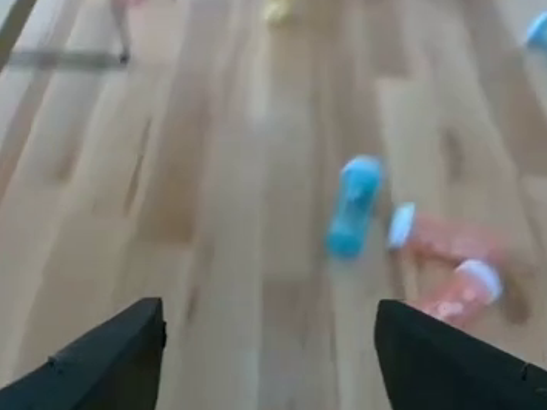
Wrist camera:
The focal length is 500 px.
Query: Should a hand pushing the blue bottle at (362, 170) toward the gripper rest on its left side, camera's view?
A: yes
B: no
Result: B
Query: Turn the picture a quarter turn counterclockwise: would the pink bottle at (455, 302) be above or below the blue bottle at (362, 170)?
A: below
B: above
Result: B
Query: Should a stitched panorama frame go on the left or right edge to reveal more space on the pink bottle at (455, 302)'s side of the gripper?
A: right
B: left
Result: A
